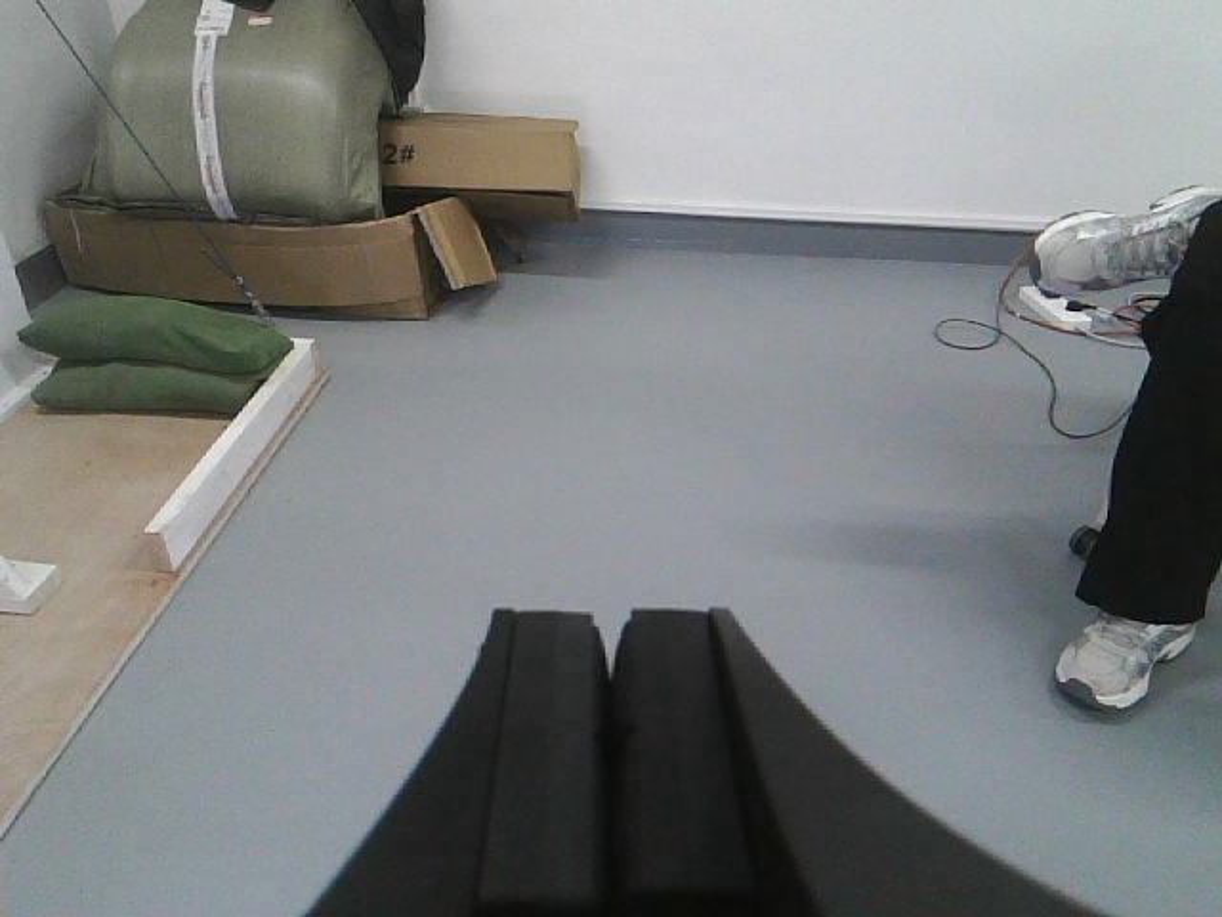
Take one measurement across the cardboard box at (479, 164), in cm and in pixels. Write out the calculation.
Actual span ≈ 25.9 cm
Edges: (477, 214), (482, 114)
Span in pixels = sqrt((482 - 477)^2 + (214 - 114)^2) = 100 px
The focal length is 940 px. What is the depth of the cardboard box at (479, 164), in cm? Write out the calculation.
Distance = focal length * actual span / span in pixels = 940 * 25.9 / 100 = 243.5 cm
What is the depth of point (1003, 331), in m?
2.343
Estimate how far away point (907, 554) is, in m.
1.595
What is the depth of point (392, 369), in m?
2.132
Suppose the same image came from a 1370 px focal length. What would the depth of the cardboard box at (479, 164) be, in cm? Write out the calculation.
Distance = focal length * actual span / span in pixels = 1370 * 25.9 / 100 = 354.8 cm
